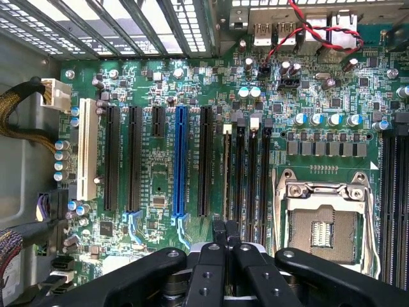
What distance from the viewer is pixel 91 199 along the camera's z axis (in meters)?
0.223

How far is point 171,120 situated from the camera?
0.706ft

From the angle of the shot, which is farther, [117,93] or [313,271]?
[117,93]

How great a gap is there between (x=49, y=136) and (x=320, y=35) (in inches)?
9.12

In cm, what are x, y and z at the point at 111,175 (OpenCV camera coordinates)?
(-7.8, 1.6, 21.2)

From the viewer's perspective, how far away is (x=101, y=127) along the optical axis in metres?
0.221

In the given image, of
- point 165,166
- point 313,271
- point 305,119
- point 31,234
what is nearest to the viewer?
point 313,271

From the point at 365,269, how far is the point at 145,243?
178 millimetres

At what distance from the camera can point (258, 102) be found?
0.207 meters

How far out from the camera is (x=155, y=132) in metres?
0.207

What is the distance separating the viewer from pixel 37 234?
0.163 metres

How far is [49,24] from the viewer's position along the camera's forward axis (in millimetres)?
163

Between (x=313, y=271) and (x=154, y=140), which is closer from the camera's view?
(x=313, y=271)

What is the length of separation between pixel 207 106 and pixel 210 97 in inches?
0.53

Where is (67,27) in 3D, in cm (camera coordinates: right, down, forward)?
(-9.2, -8.7, 16.7)

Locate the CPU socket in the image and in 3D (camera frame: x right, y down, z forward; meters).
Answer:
(322, 220), at (0.094, 0.051, 0.198)

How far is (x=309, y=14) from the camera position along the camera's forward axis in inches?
6.85

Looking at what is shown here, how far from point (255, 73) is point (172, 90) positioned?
0.071 m
